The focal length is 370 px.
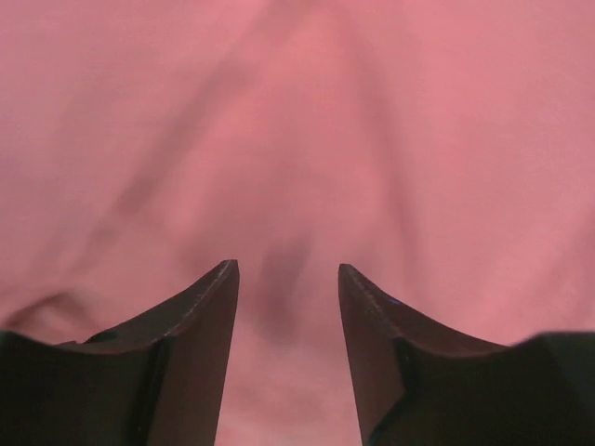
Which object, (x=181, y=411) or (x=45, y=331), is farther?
(x=45, y=331)

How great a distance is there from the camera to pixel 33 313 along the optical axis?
175mm

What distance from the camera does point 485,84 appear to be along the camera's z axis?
0.508 feet

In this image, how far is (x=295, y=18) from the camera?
143mm

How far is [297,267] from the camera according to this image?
0.18 m

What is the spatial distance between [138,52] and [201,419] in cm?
13.6

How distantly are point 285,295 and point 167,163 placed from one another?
0.288ft

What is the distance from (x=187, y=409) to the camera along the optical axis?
80 mm

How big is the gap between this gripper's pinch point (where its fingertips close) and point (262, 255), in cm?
3.5

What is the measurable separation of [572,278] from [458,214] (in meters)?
0.08

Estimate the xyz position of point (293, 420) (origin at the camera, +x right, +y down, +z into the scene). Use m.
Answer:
(0.002, 0.120, 0.224)

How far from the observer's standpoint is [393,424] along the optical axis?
71 mm

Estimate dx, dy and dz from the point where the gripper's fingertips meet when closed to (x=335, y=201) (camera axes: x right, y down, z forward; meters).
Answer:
(0.023, -0.030, 0.023)

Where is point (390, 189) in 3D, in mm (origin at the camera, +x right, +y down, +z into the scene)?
(47, -18, 171)

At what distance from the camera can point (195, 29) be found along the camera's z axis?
143mm

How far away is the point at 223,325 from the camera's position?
12.2cm

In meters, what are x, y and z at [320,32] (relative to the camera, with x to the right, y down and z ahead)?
(0.012, -0.078, 0.145)

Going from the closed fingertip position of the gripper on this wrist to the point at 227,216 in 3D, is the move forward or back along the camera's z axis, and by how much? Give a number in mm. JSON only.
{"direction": "forward", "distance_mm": 25}

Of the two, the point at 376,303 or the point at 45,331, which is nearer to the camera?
the point at 376,303

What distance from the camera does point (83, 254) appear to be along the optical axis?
176mm

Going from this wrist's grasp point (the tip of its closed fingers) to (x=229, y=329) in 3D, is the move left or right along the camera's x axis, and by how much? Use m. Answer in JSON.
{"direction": "left", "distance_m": 0.021}

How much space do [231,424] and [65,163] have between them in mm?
173

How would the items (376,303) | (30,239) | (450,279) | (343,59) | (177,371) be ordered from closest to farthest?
(177,371), (376,303), (343,59), (30,239), (450,279)

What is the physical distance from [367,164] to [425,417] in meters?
0.12

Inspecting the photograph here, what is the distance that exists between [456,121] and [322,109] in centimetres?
6.1

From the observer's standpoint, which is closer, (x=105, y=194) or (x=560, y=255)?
(x=105, y=194)

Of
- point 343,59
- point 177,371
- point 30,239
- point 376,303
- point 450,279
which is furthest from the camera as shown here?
point 450,279
